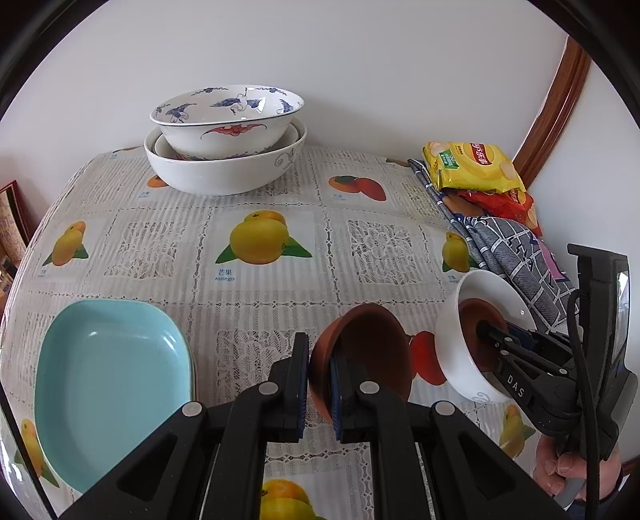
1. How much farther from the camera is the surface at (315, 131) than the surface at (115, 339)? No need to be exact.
9 inches
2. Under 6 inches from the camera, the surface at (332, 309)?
Nope
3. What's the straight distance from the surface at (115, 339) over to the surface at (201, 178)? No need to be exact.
6 inches
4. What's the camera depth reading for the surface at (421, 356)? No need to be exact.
8 inches
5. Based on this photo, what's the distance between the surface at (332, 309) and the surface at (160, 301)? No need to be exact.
6 inches
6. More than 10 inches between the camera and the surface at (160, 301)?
Nope
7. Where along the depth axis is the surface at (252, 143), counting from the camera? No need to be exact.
8 inches
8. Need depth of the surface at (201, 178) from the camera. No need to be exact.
8 inches
